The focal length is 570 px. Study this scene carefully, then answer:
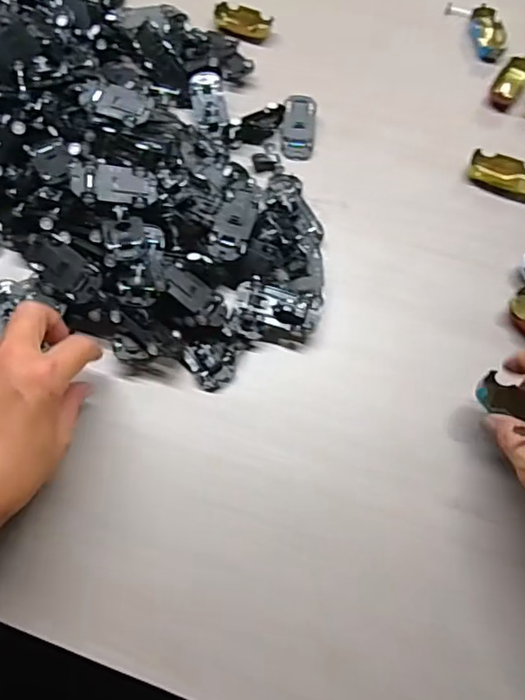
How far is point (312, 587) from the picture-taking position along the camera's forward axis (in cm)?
39.4

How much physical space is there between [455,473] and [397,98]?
0.371 meters

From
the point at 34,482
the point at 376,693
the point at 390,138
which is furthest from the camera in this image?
the point at 390,138

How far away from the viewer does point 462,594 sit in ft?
1.254

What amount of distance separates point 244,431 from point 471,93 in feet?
1.357

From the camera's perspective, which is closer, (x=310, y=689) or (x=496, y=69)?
(x=310, y=689)

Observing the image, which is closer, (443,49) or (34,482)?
(34,482)

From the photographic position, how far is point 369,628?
1.259 ft

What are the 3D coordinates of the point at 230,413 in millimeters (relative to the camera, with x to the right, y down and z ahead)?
(-25, 46, 422)

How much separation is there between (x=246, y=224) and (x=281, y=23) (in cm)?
29.1

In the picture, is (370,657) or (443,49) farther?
(443,49)

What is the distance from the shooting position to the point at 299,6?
597 mm

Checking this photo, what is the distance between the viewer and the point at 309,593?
15.45 inches

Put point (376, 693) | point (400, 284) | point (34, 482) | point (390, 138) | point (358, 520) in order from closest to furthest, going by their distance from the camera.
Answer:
point (34, 482), point (376, 693), point (358, 520), point (400, 284), point (390, 138)

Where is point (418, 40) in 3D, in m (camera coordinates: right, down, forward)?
(0.164, -0.330, 0.594)

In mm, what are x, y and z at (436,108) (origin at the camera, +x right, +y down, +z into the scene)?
(171, -241, 562)

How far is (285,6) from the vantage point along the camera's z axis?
59.6 cm

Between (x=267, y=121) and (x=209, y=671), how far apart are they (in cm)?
43.2

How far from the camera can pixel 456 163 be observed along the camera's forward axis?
53.0cm

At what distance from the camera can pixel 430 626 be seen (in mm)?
379

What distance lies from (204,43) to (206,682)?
1.757 ft

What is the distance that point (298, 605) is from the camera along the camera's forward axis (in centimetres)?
39.0

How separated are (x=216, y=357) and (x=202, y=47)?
12.87 inches
